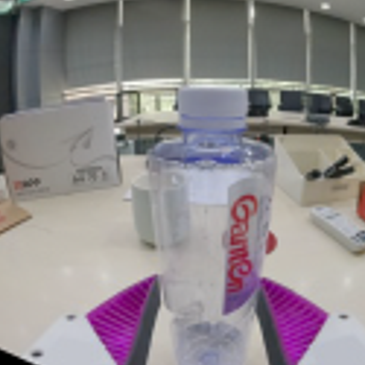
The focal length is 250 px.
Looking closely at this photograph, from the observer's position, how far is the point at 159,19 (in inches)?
177.96

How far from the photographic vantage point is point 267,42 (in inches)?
185.33

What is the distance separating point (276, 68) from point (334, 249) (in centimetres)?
554.0

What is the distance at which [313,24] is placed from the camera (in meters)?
4.483

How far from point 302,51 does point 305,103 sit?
1281 mm

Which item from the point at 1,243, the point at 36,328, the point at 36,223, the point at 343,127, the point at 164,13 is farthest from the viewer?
the point at 164,13

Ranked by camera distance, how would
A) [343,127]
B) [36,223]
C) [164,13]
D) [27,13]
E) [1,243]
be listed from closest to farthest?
[1,243], [36,223], [343,127], [27,13], [164,13]

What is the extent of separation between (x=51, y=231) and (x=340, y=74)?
21.494 ft

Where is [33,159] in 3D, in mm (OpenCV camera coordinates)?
(-373, -57, 555)

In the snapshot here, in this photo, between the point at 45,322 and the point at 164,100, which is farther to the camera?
the point at 164,100

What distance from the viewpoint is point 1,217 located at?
18.95 inches

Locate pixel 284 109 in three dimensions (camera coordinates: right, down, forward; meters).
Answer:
(2.017, -1.474, 4.674)

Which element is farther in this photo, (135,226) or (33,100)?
(33,100)

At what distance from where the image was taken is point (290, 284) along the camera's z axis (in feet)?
0.956

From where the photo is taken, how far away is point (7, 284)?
0.948 feet

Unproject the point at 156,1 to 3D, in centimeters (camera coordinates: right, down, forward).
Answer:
(-66.7, -381.8, 438.1)

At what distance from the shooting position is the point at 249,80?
16.411 ft

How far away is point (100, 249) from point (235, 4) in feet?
18.881

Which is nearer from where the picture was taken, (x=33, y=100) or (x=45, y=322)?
(x=45, y=322)

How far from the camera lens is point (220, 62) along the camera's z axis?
4.877 meters

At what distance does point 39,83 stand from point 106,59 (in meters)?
1.531

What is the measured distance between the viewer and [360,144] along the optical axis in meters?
1.773

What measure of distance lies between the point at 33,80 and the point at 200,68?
3.409 m
